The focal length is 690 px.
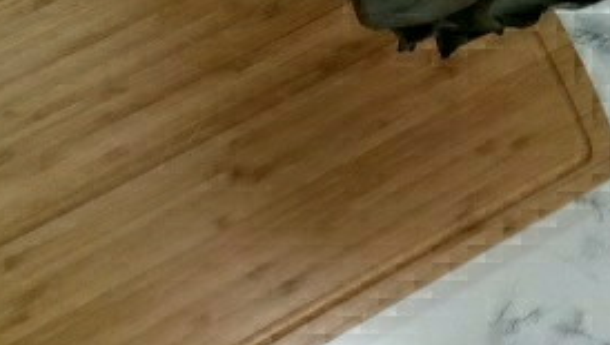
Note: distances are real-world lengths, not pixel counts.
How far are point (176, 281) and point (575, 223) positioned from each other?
0.777 ft

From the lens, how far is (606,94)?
43.1 cm

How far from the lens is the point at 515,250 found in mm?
406

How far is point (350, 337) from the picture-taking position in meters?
0.392

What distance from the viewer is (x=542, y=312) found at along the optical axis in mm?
398

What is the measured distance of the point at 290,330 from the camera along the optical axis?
0.384 m

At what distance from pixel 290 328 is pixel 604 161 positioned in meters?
0.208

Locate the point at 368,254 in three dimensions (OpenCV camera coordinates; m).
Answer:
(0.036, 0.047, 0.392)

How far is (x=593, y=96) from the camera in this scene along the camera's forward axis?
16.23 inches

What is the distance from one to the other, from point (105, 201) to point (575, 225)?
27.7 cm

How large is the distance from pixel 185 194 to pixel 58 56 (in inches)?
4.63

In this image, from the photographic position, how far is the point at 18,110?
41.2 cm

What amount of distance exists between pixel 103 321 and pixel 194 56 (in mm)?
164

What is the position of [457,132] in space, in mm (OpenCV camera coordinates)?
(91, -24, 408)

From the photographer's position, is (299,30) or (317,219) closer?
(317,219)

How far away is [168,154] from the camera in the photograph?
0.405m

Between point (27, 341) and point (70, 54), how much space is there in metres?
0.170

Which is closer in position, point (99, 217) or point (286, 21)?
point (99, 217)

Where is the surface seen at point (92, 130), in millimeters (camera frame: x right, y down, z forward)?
(-126, -25, 409)

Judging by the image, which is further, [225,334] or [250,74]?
[250,74]

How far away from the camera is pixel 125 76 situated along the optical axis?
1.367ft
